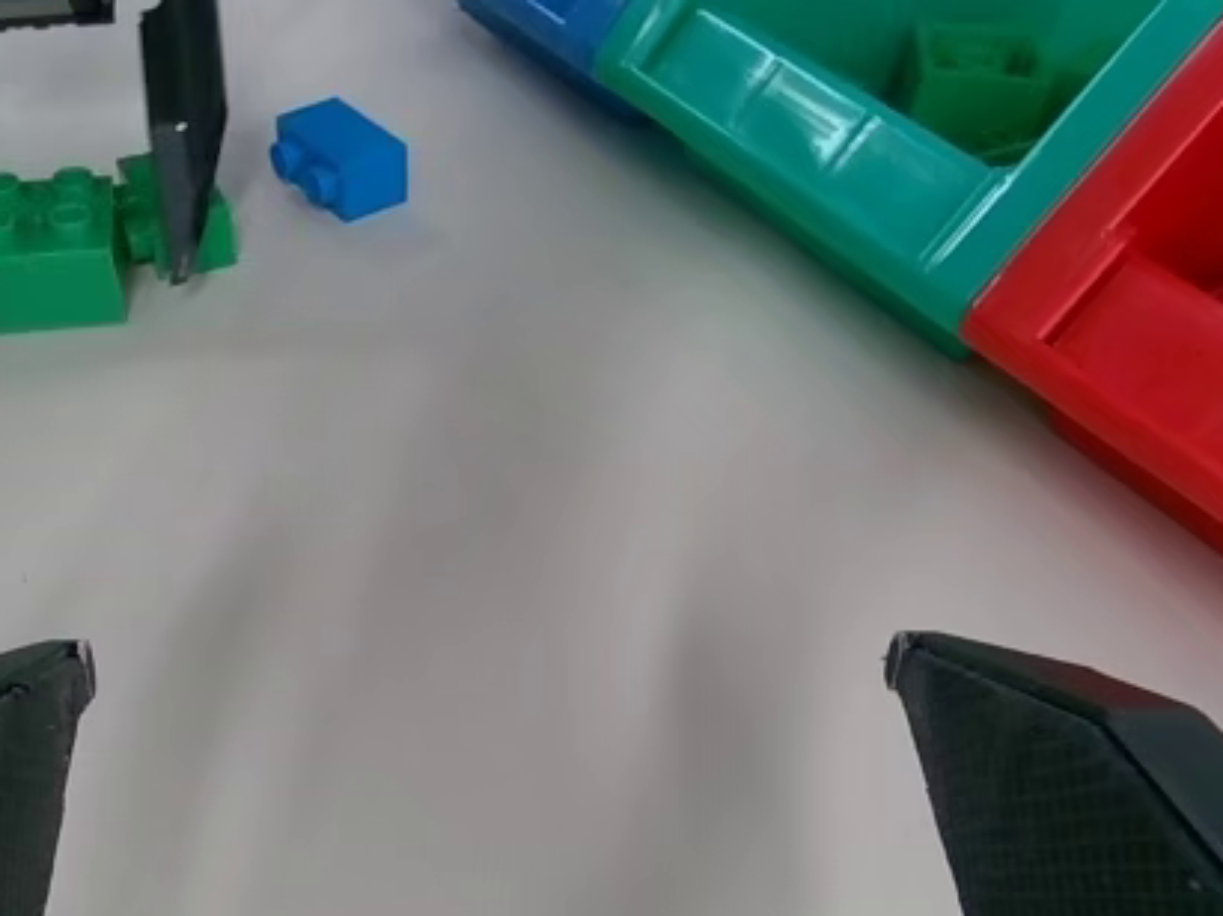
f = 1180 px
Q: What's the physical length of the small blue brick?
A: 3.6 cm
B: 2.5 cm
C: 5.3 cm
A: A
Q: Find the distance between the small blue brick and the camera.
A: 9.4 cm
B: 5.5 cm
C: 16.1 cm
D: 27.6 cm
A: D
